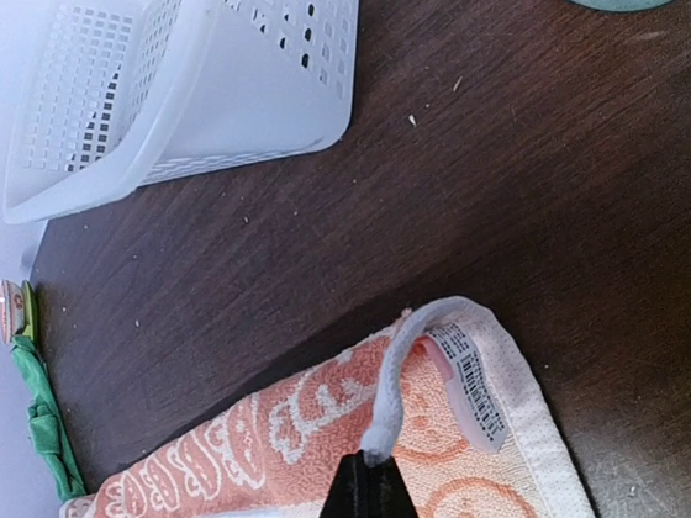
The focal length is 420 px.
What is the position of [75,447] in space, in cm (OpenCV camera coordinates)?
(-37.1, 25.9, 45.3)

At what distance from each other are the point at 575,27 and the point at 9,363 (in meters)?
1.00

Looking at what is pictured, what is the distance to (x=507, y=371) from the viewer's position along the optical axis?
0.13 m

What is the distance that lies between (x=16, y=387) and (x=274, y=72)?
0.90 metres

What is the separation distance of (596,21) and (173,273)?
27.6 cm

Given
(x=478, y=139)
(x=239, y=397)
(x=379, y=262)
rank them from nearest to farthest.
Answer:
1. (x=478, y=139)
2. (x=379, y=262)
3. (x=239, y=397)

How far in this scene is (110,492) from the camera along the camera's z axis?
12.40 inches

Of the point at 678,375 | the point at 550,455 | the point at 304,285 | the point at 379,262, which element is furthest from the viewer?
the point at 304,285

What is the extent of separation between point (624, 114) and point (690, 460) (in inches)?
4.59

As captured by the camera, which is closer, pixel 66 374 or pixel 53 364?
pixel 66 374

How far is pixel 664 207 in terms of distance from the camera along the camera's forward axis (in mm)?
103

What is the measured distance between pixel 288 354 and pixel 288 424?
36 millimetres

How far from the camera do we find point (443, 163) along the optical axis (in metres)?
0.15

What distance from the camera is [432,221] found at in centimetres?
15.5

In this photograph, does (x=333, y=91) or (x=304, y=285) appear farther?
(x=304, y=285)

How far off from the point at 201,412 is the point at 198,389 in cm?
1.5

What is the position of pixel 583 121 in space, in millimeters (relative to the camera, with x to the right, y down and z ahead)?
(80, -46, 120)

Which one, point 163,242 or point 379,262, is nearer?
point 379,262

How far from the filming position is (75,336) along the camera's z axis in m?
0.42

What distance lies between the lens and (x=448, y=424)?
0.465 feet

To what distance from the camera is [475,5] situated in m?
0.14

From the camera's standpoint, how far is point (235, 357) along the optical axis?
0.22 metres

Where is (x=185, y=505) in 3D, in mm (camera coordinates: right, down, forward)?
(-116, 176, 250)
